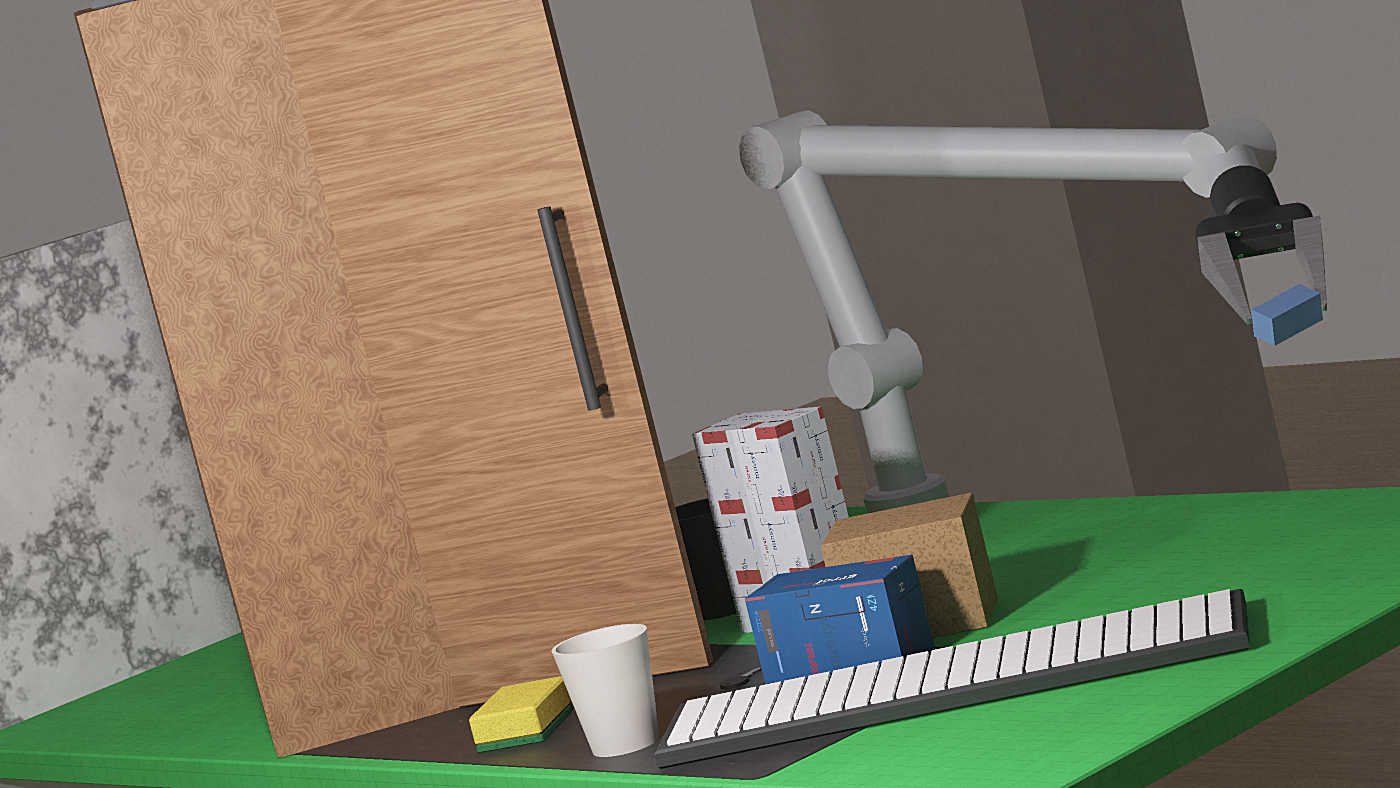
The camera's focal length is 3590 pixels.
How far is it from the cup @ (611, 687) over to the surface at (843, 201)? No need to be exact. -> 3.2 m
Say whether the surface at (54, 536) is located less than 7 m from the camera that shot this. True or false? -> true
Which of the surface at (1225, 632) and the surface at (754, 549) is at the front, depth-wise? -> the surface at (1225, 632)
What is the depth value of the cup @ (611, 687)? No need to be exact. -> 2.7 m
